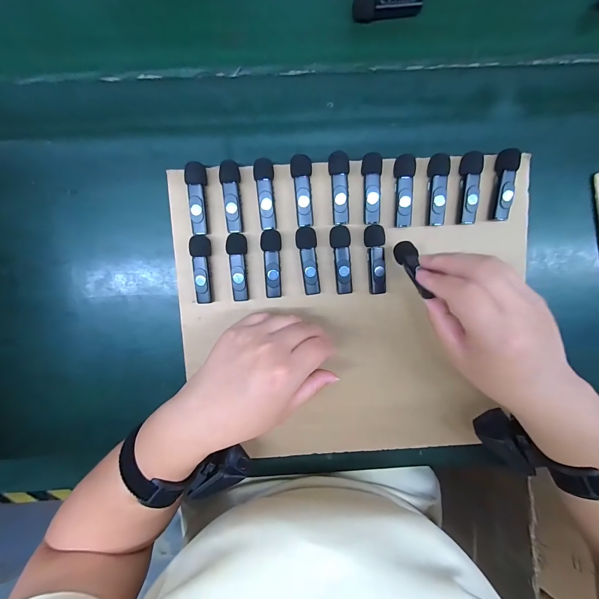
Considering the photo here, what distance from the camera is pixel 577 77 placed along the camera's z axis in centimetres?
28.8

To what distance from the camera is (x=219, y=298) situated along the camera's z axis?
0.297 meters

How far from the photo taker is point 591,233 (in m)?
0.299

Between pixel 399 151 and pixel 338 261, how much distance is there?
11.6 centimetres

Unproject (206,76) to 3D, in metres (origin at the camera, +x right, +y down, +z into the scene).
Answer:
(-0.091, -0.218, 0.287)

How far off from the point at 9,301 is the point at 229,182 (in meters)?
0.261

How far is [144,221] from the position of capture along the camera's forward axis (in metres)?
0.287

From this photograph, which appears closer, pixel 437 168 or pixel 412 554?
pixel 412 554

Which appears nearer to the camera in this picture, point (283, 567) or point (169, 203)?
point (283, 567)

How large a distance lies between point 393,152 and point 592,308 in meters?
0.272

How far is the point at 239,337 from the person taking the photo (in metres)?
0.236

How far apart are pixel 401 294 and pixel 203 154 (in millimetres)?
234

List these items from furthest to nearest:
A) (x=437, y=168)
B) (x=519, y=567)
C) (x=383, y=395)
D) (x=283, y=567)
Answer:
(x=519, y=567) > (x=383, y=395) > (x=437, y=168) > (x=283, y=567)

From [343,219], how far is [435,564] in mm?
278

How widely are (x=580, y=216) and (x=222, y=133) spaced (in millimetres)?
365

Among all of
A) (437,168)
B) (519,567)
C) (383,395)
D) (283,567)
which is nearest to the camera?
(283,567)

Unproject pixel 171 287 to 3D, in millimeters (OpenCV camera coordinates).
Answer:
(-130, -12, 299)

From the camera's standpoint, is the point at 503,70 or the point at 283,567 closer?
the point at 283,567

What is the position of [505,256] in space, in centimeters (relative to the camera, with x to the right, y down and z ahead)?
(21.2, -4.4, 30.3)

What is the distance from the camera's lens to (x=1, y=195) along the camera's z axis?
285mm

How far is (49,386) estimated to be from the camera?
31.5cm

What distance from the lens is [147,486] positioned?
0.232 m

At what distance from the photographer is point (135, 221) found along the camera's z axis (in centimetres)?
28.8
